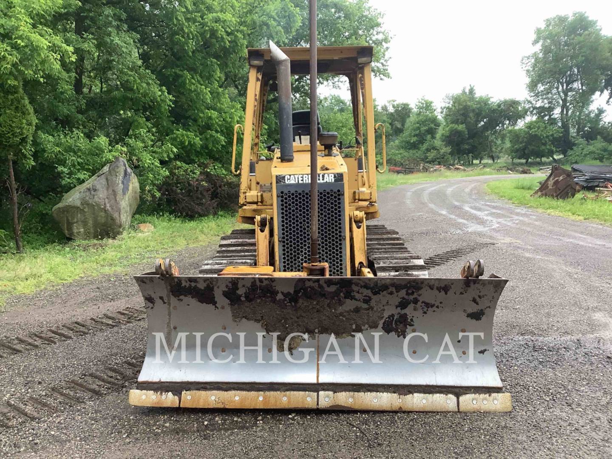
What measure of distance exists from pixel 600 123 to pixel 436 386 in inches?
2116

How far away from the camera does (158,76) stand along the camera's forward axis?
1288 centimetres

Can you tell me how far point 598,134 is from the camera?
45156 millimetres

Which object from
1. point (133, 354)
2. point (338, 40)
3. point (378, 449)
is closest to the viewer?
point (378, 449)

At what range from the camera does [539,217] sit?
42.6 feet

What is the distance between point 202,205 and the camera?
43.4 feet

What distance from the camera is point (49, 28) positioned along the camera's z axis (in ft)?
29.3

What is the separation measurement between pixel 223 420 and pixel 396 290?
1409 mm

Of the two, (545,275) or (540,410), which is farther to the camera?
(545,275)

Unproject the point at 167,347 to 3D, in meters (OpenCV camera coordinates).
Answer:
(-0.98, 0.83, 3.11)

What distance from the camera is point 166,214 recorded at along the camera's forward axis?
12695 millimetres

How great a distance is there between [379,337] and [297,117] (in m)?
3.04

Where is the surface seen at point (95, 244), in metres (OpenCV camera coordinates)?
(-4.46, 0.32, 9.32)

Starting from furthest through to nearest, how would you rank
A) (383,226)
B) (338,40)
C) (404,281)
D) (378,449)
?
(338,40) → (383,226) → (404,281) → (378,449)

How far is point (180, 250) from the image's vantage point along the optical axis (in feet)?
29.0

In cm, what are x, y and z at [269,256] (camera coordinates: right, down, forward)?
(-35, 26, 425)

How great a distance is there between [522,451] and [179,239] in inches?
337

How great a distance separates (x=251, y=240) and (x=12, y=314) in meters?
2.97

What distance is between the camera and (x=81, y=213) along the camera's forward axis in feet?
31.8

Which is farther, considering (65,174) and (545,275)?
(65,174)

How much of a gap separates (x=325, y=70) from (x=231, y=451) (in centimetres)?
424

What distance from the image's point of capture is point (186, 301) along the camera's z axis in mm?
3105

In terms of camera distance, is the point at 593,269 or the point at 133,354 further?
the point at 593,269
